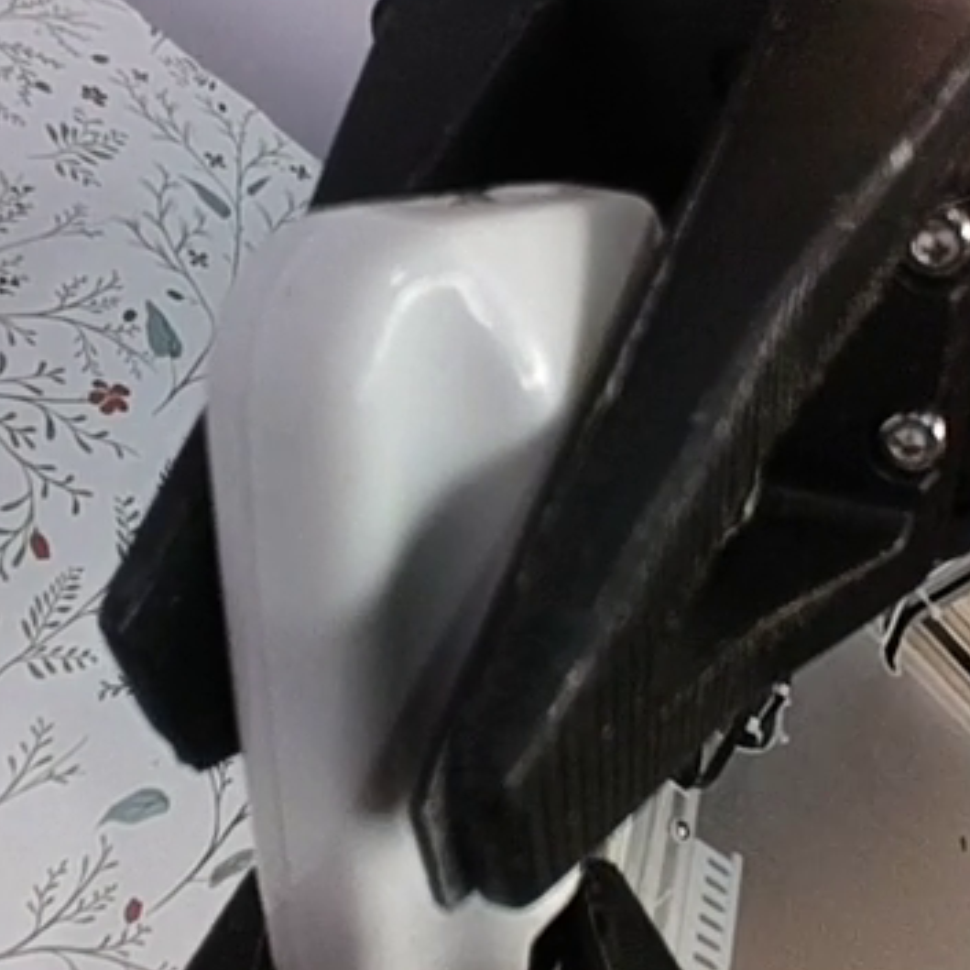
**wrist camera vertical offset from the gripper axis to the remote at x=383, y=495
(A) 62 mm down (B) 62 mm up**
(B)

**How far does the remote at x=383, y=495 lie from the point of view of this shot?
(A) 26 mm (B) 51 mm**
(B)

